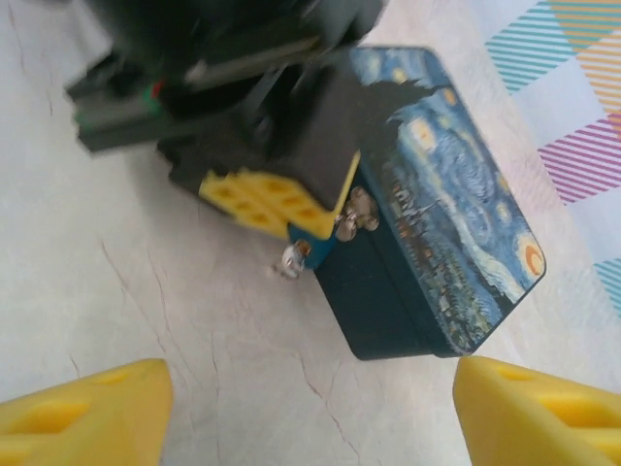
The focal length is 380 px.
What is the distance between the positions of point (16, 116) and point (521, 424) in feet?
0.727

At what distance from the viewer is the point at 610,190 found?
485 mm

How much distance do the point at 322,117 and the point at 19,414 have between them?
0.371 feet

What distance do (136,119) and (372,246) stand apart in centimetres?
12.5

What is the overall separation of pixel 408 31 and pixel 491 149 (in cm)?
16.1

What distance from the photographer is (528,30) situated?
51.1cm

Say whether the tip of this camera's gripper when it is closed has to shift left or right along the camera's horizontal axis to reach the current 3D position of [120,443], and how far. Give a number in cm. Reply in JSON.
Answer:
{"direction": "left", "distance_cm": 3.7}

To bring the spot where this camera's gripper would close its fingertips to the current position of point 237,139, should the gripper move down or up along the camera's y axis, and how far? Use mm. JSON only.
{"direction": "up", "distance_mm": 62}

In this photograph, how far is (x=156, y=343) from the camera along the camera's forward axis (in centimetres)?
17.7

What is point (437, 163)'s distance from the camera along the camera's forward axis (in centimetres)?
22.0

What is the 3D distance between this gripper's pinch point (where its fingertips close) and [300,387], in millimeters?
127

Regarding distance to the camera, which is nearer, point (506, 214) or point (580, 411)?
point (580, 411)

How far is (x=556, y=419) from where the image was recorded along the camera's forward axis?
0.206 ft

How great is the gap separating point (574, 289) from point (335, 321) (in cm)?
35.9

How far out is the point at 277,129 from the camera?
0.406 ft

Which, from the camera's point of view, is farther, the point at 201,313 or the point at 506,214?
the point at 506,214

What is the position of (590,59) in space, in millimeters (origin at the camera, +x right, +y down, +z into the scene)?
(355, -218, 471)

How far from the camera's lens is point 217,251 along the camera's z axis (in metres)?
0.209

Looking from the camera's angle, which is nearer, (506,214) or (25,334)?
(25,334)

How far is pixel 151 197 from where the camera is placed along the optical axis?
198mm

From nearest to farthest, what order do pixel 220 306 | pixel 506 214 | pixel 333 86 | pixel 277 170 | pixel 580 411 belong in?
pixel 580 411, pixel 277 170, pixel 333 86, pixel 220 306, pixel 506 214

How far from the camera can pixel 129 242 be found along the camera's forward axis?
0.607 ft

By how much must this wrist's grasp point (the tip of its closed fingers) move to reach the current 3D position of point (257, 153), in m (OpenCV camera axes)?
(-0.016, -0.059, 0.021)

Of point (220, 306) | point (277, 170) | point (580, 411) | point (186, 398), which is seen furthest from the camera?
point (220, 306)

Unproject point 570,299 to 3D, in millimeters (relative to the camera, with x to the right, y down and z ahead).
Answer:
(299, 74, 427)

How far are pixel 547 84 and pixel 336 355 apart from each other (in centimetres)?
49.7

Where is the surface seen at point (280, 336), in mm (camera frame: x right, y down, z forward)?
(-14, 57, 214)
